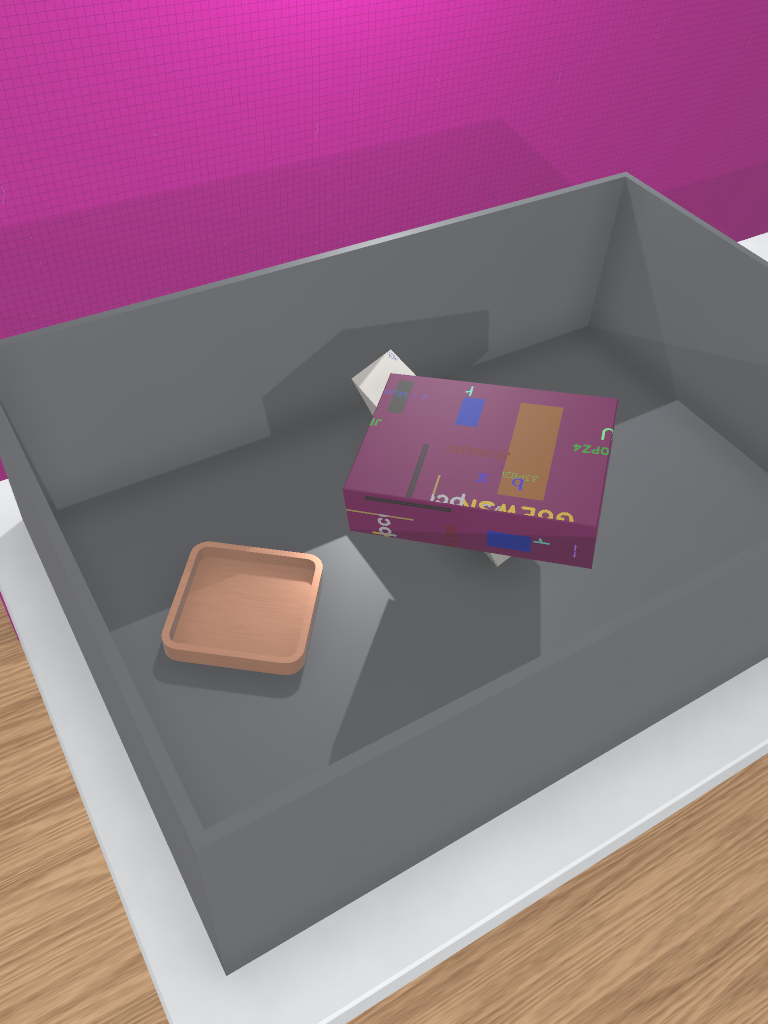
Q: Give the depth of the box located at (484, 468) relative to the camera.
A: 23.5 inches
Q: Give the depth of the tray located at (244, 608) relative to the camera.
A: 26.8 inches
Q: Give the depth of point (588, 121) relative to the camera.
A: 50.8 inches
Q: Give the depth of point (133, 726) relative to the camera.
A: 17.7 inches
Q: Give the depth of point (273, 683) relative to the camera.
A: 25.2 inches
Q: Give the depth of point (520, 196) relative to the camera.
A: 51.8 inches
